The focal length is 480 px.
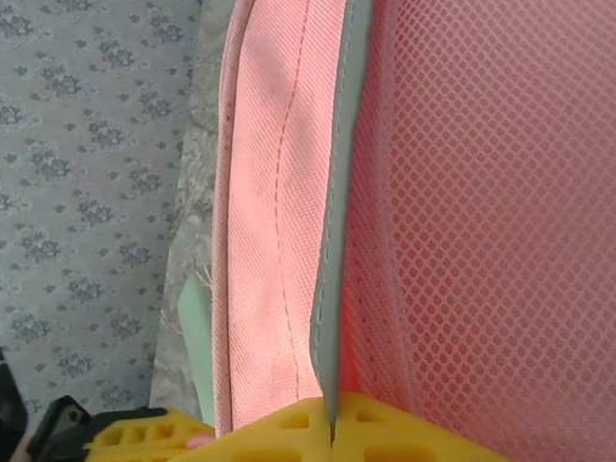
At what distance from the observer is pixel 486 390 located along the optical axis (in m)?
0.094

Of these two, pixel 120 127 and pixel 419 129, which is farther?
pixel 120 127

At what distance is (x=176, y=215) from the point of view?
696mm

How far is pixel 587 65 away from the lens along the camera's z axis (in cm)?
9.5

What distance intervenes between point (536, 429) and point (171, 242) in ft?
2.161

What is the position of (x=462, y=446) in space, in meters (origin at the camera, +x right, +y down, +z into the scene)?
(0.023, 0.032, 0.068)

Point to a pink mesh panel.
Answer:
(543, 190)

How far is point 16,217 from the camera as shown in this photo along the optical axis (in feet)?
2.146

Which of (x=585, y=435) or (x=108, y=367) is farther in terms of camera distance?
(x=108, y=367)

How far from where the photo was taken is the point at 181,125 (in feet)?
2.506

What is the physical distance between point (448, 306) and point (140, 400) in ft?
2.601

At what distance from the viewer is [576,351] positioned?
89 millimetres

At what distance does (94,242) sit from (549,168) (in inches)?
28.30

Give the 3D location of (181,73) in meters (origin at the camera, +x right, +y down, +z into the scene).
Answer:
(-0.198, -0.247, 0.753)

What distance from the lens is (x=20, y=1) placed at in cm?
63.0

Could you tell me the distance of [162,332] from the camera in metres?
0.701

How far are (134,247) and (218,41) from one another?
333 millimetres

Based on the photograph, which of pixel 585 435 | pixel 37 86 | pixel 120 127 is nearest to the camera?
pixel 585 435
